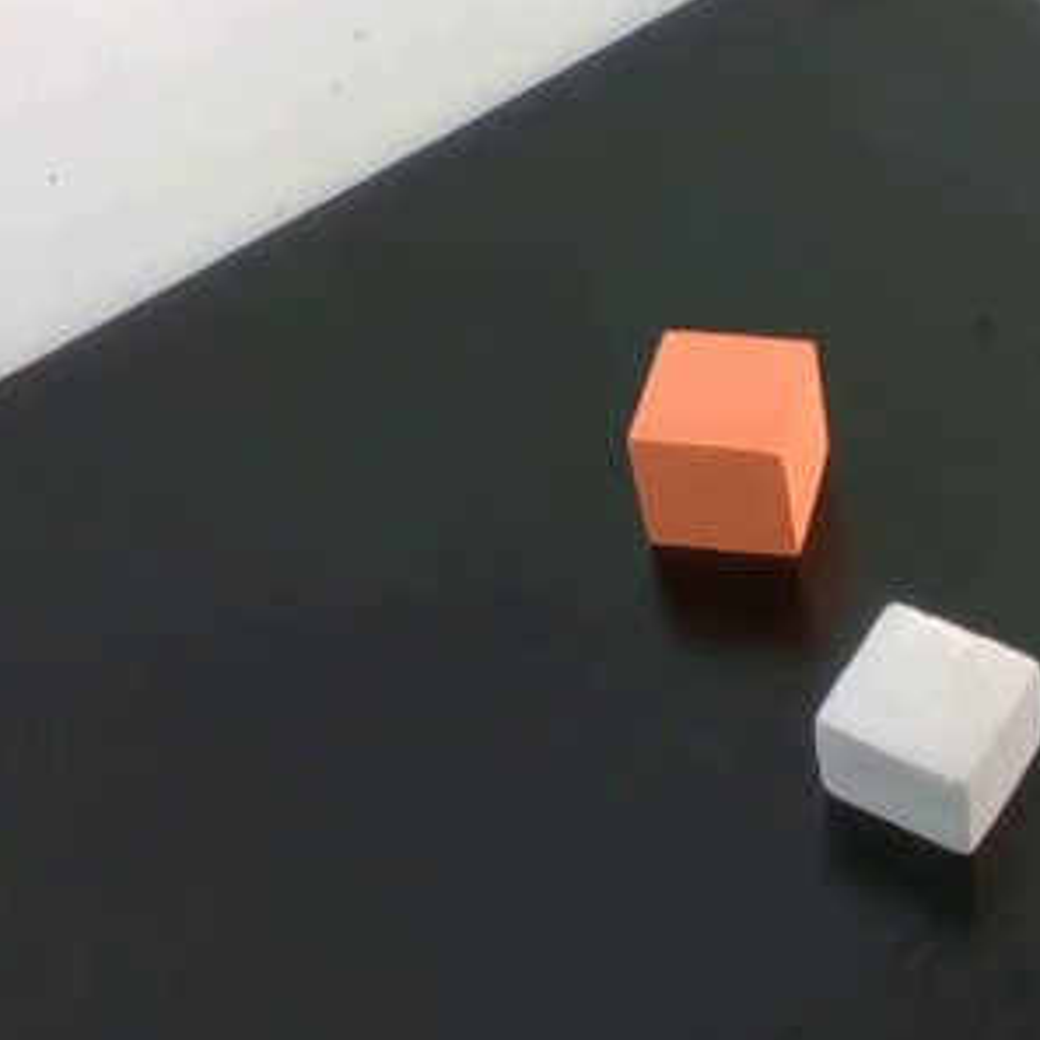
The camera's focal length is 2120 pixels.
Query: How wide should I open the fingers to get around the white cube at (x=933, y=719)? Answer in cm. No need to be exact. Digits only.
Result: 4
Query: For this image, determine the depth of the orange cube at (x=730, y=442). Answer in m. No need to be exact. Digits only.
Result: 0.47
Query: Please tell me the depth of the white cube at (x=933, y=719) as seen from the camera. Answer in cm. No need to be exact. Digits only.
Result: 42
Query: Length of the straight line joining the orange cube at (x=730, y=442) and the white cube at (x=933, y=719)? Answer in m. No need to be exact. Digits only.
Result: 0.08
